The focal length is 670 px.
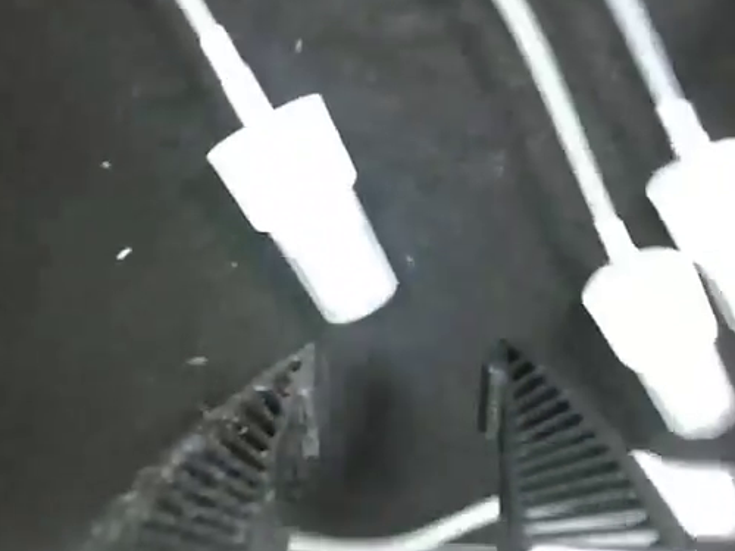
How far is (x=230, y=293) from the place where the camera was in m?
0.151

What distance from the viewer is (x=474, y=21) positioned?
14.4 cm

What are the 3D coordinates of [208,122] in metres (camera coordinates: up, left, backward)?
(0.032, 0.033, -0.141)

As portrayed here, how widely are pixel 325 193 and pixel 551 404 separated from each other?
0.067 meters

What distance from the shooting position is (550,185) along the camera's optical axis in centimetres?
15.6

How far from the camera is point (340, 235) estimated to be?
150 mm

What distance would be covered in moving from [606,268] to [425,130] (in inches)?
2.23

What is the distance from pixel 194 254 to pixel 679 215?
0.113 metres

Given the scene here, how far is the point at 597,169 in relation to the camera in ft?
0.511

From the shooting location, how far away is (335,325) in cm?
15.7

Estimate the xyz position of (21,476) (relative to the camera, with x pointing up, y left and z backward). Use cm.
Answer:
(-4.7, 8.0, -15.6)

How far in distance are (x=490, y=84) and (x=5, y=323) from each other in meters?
0.118

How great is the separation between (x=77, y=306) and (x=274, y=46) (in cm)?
7.1

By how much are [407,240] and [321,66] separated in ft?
0.140

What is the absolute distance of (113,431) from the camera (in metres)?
0.156

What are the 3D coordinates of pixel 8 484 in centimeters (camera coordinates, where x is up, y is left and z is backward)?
(-4.8, 8.3, -15.6)

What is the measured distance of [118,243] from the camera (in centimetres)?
14.5

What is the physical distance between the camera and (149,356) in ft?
0.501
